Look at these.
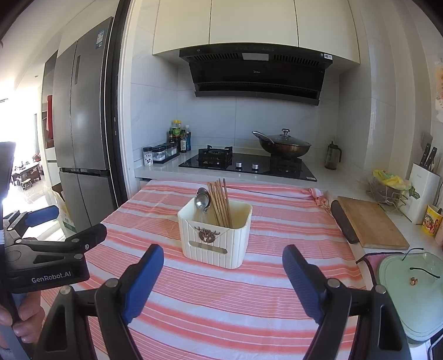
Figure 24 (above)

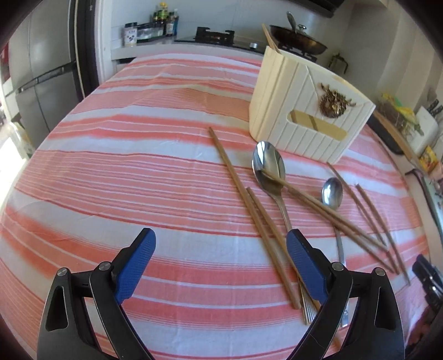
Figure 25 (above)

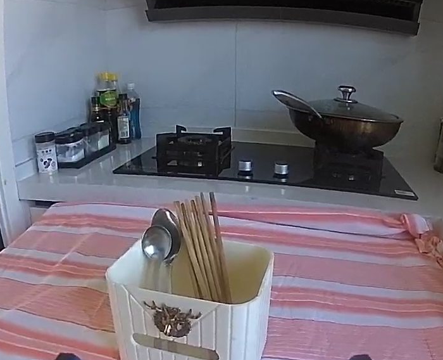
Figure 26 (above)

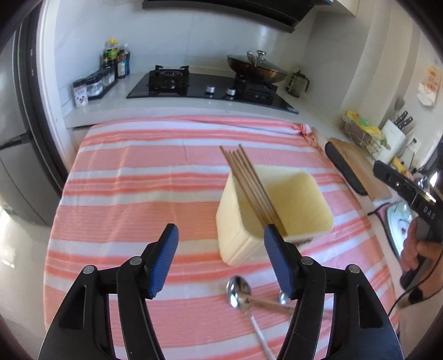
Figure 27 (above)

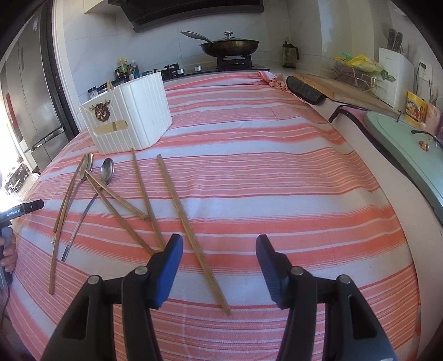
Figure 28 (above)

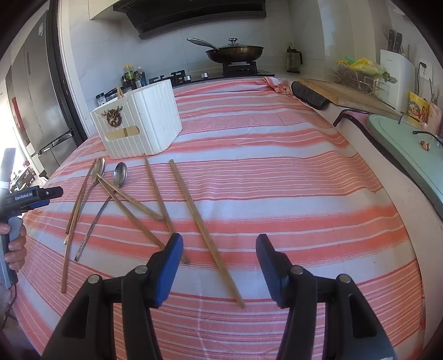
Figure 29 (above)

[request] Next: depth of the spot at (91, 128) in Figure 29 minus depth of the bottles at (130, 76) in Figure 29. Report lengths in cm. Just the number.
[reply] -18.6
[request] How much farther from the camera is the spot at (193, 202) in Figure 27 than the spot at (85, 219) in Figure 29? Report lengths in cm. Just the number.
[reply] 14.9
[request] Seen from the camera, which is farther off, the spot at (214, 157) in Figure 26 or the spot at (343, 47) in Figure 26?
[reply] spot at (343, 47) in Figure 26
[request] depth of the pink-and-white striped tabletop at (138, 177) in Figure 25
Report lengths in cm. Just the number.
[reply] 16.6
